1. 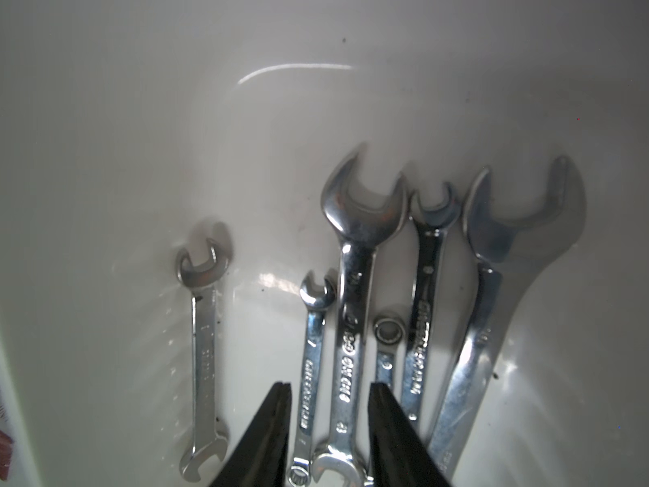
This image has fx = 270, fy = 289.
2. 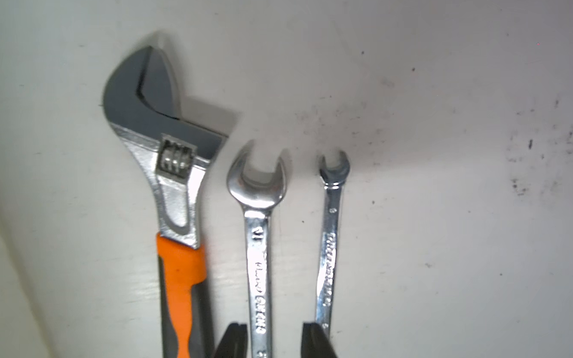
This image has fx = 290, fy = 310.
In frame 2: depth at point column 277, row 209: 15.1 centimetres
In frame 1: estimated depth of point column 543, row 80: 7.8 centimetres
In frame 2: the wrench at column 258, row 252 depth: 15.1 centimetres
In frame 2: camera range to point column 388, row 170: 15.1 centimetres
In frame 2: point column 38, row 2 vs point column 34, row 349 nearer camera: point column 38, row 2
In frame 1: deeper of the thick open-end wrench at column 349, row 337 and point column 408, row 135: the thick open-end wrench at column 349, row 337
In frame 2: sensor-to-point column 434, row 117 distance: 14.7 centimetres
